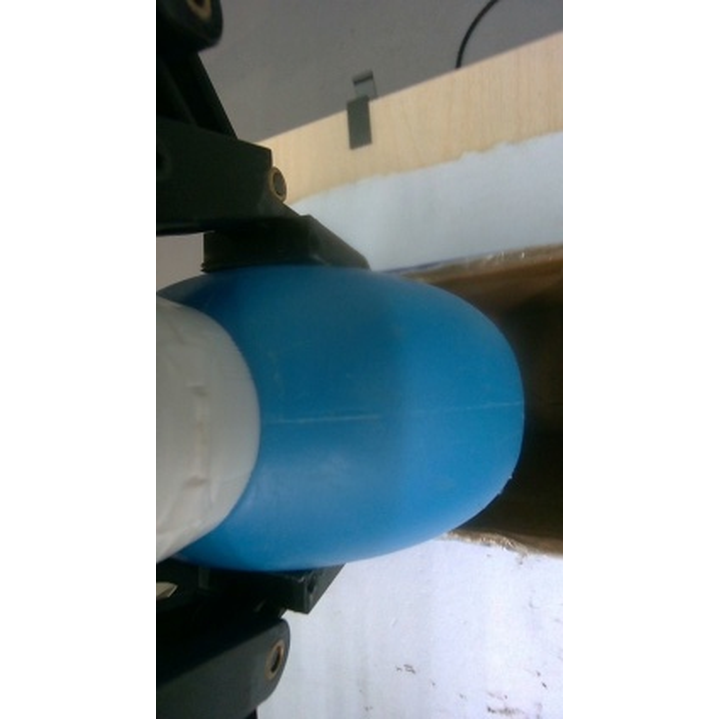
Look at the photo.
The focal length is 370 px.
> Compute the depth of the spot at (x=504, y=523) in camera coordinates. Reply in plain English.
From where the picture was taken, the spot at (x=504, y=523) is about 13.4 centimeters away.
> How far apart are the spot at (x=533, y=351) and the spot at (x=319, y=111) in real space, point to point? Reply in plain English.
The estimated distance from the spot at (x=319, y=111) to the spot at (x=533, y=351) is 109.9 centimeters.
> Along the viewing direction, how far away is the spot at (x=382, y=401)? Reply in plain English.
The spot at (x=382, y=401) lies at roughly 6.9 centimeters from the camera.
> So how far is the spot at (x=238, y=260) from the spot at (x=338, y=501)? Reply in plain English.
From the spot at (x=238, y=260) to the spot at (x=338, y=501) it is 5.3 centimeters.
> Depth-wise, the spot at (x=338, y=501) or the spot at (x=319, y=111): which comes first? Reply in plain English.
Of the spot at (x=319, y=111) and the spot at (x=338, y=501), the one nearer the lens is the spot at (x=338, y=501).
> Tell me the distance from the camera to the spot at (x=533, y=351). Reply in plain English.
Judging by eye, the spot at (x=533, y=351) is 26.7 centimeters from the camera.
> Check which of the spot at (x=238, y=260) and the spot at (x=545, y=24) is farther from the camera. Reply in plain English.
Comparing the spot at (x=545, y=24) and the spot at (x=238, y=260), the more distant object is the spot at (x=545, y=24).
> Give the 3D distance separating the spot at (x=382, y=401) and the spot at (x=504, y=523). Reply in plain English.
The Euclidean distance from the spot at (x=382, y=401) to the spot at (x=504, y=523) measures 9.7 centimeters.
